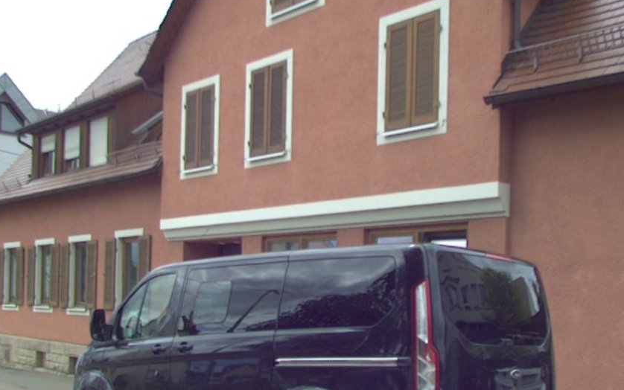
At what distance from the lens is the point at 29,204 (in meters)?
19.3

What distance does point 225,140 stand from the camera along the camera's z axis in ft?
42.6

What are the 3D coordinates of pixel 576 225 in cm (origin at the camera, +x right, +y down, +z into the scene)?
(296, 35, 843)

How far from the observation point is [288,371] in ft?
16.5

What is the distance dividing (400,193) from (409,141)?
0.67m

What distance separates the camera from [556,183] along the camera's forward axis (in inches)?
342

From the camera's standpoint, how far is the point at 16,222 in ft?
65.3

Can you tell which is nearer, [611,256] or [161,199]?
[611,256]

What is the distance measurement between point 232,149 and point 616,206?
6621mm

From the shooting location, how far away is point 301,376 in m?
4.92

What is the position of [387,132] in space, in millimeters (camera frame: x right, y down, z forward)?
(1009, -796, 10209)

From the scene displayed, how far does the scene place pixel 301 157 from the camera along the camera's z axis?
11.5 meters

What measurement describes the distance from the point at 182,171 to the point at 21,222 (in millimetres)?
8140

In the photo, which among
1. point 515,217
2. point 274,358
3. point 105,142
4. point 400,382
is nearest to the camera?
point 400,382

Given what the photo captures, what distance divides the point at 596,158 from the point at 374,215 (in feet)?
10.3

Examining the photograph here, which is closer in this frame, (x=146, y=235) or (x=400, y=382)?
(x=400, y=382)

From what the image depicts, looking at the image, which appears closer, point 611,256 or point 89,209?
point 611,256

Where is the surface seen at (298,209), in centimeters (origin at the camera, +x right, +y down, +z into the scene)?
(-21, 23, 1142)

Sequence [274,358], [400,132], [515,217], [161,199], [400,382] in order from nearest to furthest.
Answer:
[400,382] → [274,358] → [515,217] → [400,132] → [161,199]

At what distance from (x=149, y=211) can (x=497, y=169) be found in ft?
26.8

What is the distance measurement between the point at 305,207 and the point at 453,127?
9.06 ft

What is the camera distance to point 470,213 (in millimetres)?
9366

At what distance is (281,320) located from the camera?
17.4ft
